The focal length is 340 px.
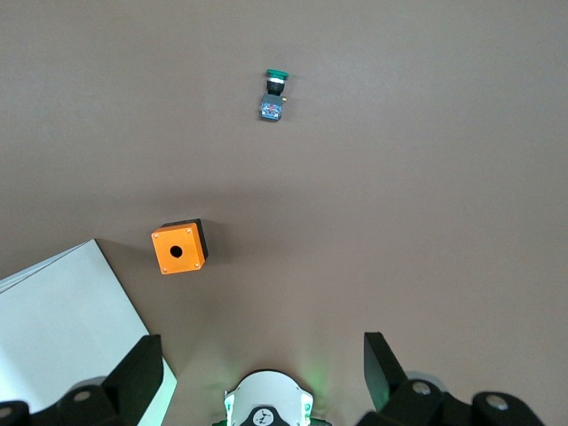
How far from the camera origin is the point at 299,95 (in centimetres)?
59.0

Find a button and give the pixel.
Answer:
(274, 97)

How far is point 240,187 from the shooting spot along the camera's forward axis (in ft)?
2.07

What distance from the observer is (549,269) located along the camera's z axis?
66.6cm

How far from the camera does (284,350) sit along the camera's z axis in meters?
0.72

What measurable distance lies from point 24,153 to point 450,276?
2.738 feet

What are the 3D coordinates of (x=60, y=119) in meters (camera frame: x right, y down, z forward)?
(-0.399, -0.169, 0.603)

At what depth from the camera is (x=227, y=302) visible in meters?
0.69

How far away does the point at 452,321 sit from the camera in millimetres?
699

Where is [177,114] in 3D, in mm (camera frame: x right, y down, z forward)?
(-191, -176, 600)

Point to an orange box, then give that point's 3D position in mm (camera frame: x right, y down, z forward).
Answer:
[177,248], at (-192, 61, 609)

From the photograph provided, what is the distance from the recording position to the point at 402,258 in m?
0.67

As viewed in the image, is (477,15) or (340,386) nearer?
(477,15)

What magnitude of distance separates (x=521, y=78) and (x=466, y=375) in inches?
23.60

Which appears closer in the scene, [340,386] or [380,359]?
[380,359]

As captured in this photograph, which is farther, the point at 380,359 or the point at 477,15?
the point at 477,15

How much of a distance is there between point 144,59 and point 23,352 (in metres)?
0.47

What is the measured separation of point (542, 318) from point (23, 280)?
922 millimetres

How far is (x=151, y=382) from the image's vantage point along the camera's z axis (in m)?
0.14
